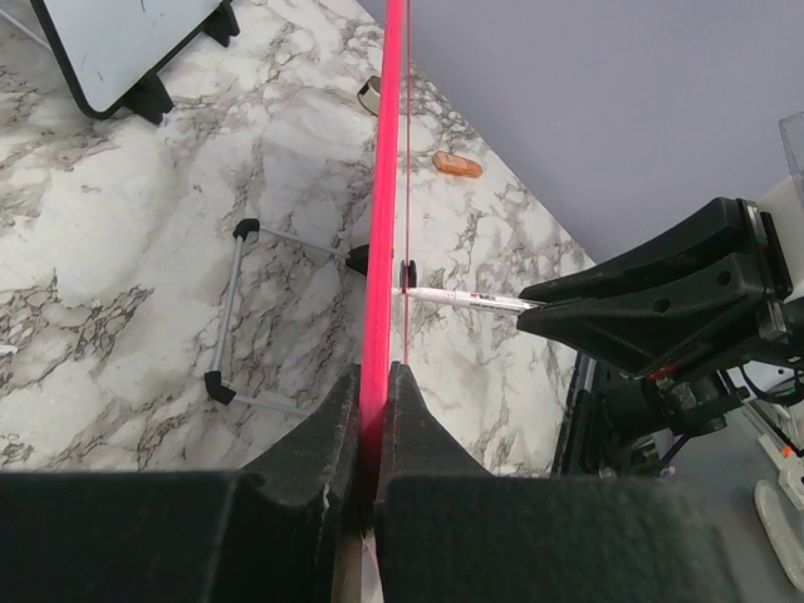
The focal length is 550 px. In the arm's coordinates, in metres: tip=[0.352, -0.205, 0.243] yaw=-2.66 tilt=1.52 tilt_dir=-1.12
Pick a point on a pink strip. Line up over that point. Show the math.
Pink strip: pixel (371, 395)
Spot straight below the gripper: (149, 543)
Offset right in the image: about -0.016 m (as if seen from straight overhead; perspective puts the point's pixel right of the landing spot)
Offset up in the image: about -0.021 m (as if seen from straight overhead; perspective puts the point's pixel above the landing spot)
Image right, in the arm's axes = (cos(yaw), sin(yaw)) = (cos(-2.66), sin(-2.66)) = (-0.886, -0.463)
Image up, in the arm's axes = (-sin(yaw), cos(yaw)) = (0.463, -0.886)
Move = offset right * image right + offset up * image up = -0.016 * (-0.886, -0.463) + (-0.021) * (0.463, -0.886) = (0.004, 0.026) m
Goal = tip + move = (0.352, -0.205) + (0.004, 0.026) = (0.356, -0.179) m
Distance to move = sqrt(0.004^2 + 0.026^2) = 0.026 m
Lined up to begin with (within 0.02 m)? 0.026 >= 0.02, so no
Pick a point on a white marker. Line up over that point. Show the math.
White marker: pixel (498, 304)
Spot straight below the gripper: (149, 543)
Offset right in the image: about 0.127 m
Offset up in the image: about 0.121 m
Image right, in the arm's axes = (cos(yaw), sin(yaw)) = (cos(-2.66), sin(-2.66)) = (-0.886, -0.463)
Image up, in the arm's axes = (-sin(yaw), cos(yaw)) = (0.463, -0.886)
Move = offset right * image right + offset up * image up = 0.127 * (-0.886, -0.463) + 0.121 * (0.463, -0.886) = (-0.056, -0.166) m
Goal = tip + move = (0.352, -0.205) + (-0.056, -0.166) = (0.296, -0.371) m
Distance to move = sqrt((-0.056)^2 + (-0.166)^2) = 0.175 m
Lined up to begin with (within 0.02 m)? 0.175 >= 0.02, so no
